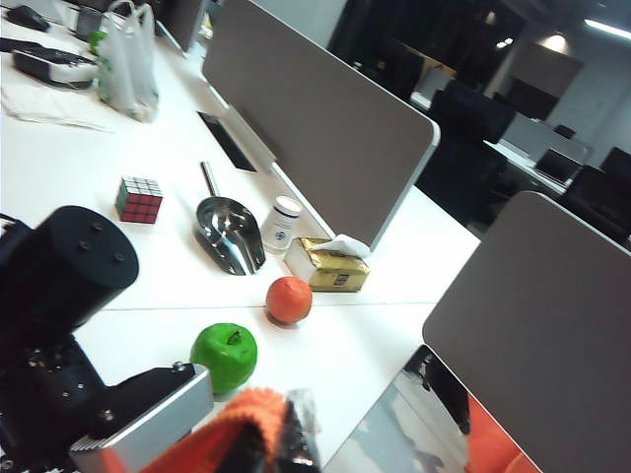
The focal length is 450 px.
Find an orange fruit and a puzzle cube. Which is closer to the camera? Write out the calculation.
Orange fruit: pixel (288, 299), depth ≈ 67.8 cm
Puzzle cube: pixel (139, 200), depth ≈ 75.2 cm
Depths: 67.8 < 75.2
Closer: orange fruit
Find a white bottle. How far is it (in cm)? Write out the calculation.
Position in the image: (284, 222)
Opposite edges: (268, 252), (291, 198)
Apparent size = √((291 - 268)² + (252 - 198)²) = 59 px
Actual size ≈ 11.7 cm
Depth = focal length · actual size / apparent size = 450 · 11.7 / 59 = 89.2 cm
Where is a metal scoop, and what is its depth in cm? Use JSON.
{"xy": [229, 236], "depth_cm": 81.1}
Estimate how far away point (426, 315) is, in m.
0.941
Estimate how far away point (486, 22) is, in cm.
511.7
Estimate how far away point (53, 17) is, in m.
1.573
